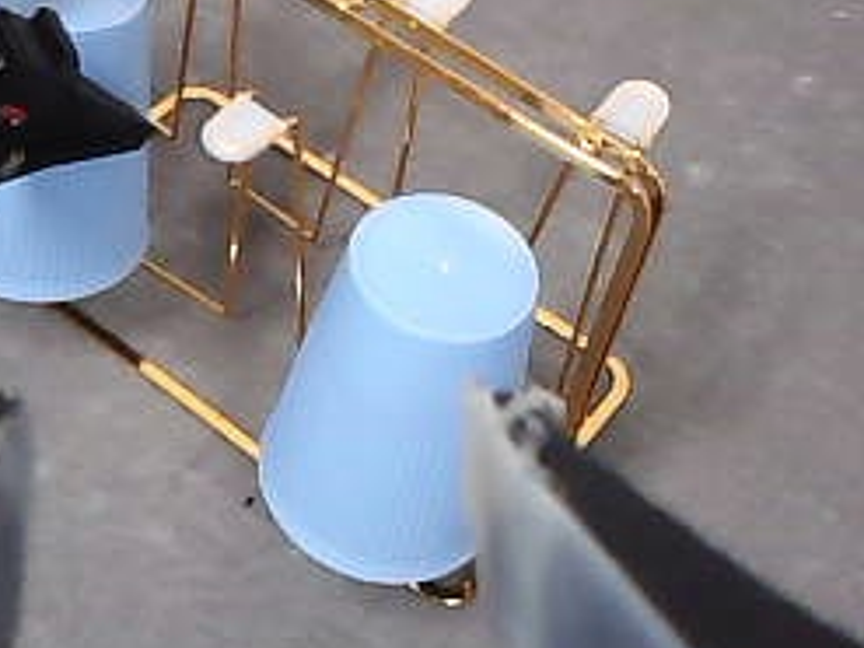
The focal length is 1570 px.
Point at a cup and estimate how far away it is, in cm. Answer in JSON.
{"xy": [428, 309], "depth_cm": 43.5}
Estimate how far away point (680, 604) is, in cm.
9.5
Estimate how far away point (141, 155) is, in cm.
54.7
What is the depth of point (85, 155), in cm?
50.2
